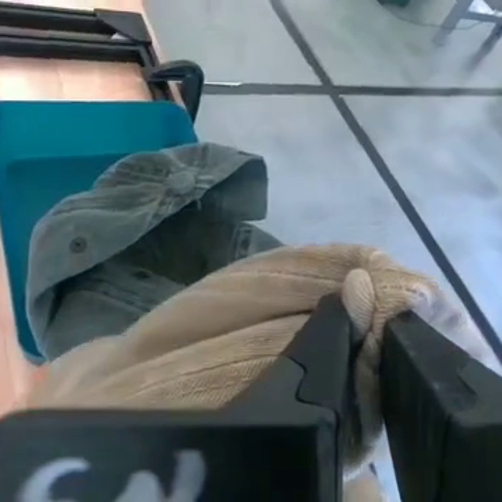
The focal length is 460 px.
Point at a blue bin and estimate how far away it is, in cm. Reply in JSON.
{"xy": [55, 140], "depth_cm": 45.2}
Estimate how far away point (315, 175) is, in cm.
193.0
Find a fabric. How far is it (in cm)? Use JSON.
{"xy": [131, 239], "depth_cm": 27.0}
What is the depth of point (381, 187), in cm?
205.4
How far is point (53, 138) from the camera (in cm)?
44.9
